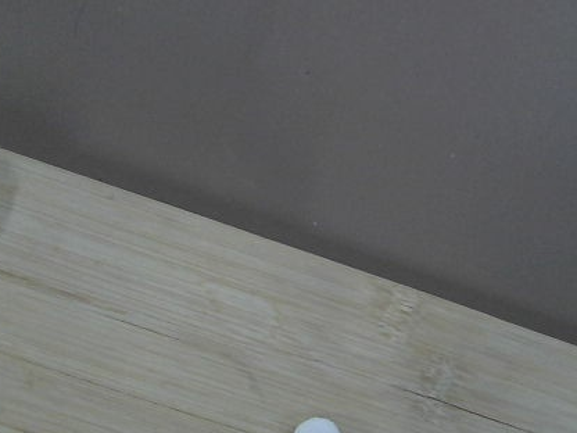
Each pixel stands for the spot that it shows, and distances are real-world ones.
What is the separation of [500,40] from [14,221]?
0.185 m

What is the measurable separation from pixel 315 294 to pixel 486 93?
0.328 ft

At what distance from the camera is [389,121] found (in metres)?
0.240

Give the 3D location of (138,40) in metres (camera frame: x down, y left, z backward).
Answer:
(-0.063, 0.054, -0.237)

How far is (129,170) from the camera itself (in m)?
0.235

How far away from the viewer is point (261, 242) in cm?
22.1

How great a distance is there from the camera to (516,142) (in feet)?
0.793

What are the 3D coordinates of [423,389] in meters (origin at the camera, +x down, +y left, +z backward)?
(0.061, -0.047, -0.223)

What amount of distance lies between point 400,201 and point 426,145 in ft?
0.077

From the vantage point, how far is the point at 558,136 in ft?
0.795

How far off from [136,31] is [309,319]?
0.395ft

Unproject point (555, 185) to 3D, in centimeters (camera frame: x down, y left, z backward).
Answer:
(-1.2, -10.1, -24.1)

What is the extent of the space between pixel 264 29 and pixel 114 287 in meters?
0.107

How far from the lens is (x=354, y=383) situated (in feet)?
0.725

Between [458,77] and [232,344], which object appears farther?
[458,77]

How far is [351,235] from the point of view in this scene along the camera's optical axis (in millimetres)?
236

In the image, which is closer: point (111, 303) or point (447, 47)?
point (111, 303)

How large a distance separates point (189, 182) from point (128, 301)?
48 mm

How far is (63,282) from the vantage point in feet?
0.710

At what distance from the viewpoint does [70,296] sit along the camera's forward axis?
0.710 feet

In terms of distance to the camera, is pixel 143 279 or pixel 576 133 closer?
pixel 143 279
